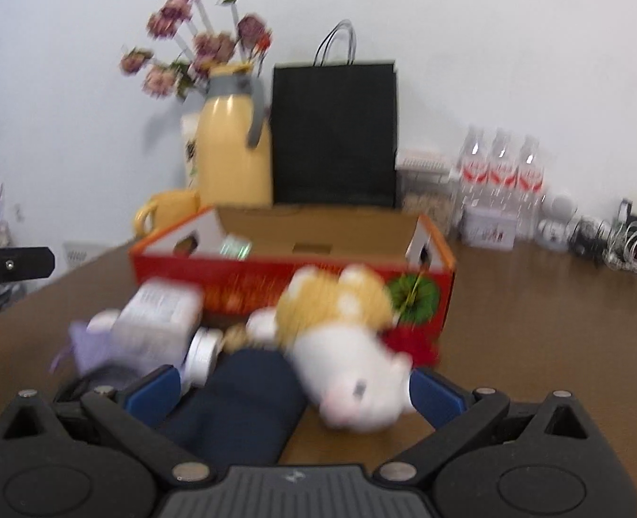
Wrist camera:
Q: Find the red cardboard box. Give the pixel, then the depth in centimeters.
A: <252, 284>, 32.6cm
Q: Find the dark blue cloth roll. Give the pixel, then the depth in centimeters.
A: <242, 402>, 20.5cm
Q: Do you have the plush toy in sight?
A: yes
